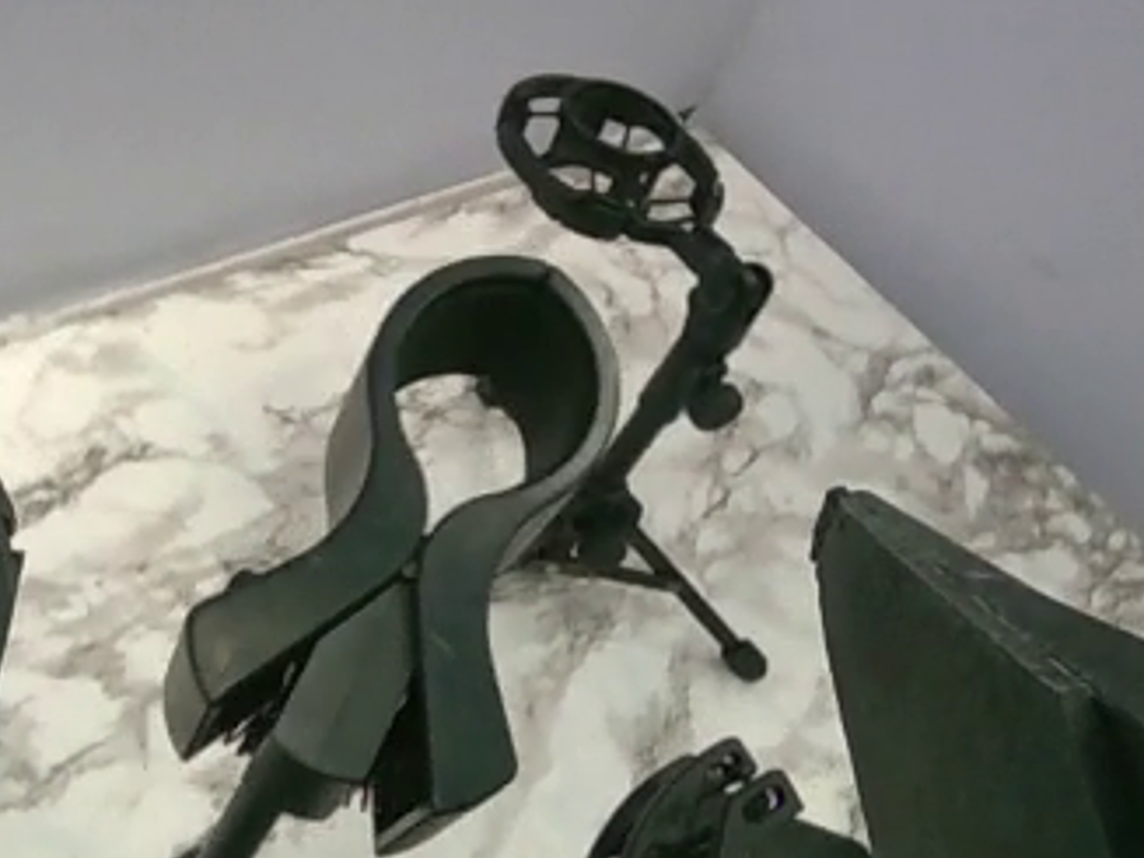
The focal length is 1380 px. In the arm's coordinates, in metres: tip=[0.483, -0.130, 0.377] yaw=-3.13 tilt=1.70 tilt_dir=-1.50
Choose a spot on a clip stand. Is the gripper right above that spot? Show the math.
Clip stand: pixel (428, 548)
Spot straight below the gripper: below the picture
Offset right in the picture ≈ 0.018 m
Offset up in the picture ≈ 0.041 m
Picture right, in the arm's axes = (cos(yaw), sin(yaw)) = (cos(-3.13), sin(-3.13)) = (-1.000, -0.012)
Picture up, in the arm's axes = (-sin(yaw), cos(yaw)) = (0.012, -1.000)
Move = offset right × picture right + offset up × picture up = 0.018 × (-1.000, -0.012) + 0.041 × (0.012, -1.000) = (-0.018, -0.041) m
New position = tip + move = (0.483, -0.130) + (-0.018, -0.041) = (0.465, -0.171) m
Length of the move = √((-0.018)² + (-0.041)²) = 0.045 m
Lined up (within 0.02 m)? 0.045 ≥ 0.02, so no
